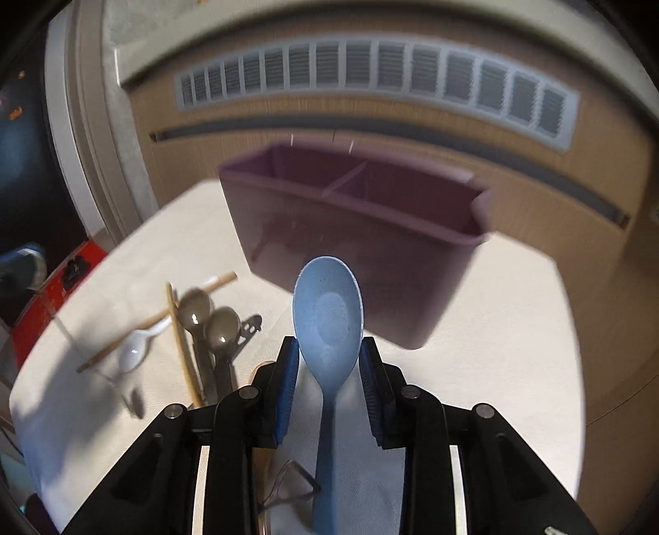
the surface at (409, 148) distance from viewpoint:
26 cm
the surface at (273, 243) depth estimate:
18 cm
estimated 3D distance, the surface at (404, 237) to the box at (354, 230):
3 cm
